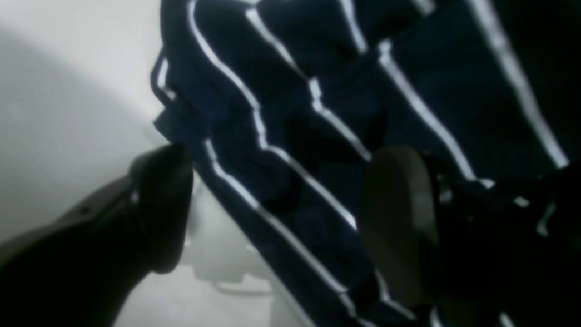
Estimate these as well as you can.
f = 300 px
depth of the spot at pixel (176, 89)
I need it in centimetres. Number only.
14.4
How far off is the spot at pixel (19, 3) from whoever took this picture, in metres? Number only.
0.137
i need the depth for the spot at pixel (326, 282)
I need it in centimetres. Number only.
15.0
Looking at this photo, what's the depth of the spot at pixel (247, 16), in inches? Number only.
5.2
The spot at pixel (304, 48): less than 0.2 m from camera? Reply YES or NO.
YES.
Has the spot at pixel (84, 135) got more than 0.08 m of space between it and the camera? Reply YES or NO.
YES.
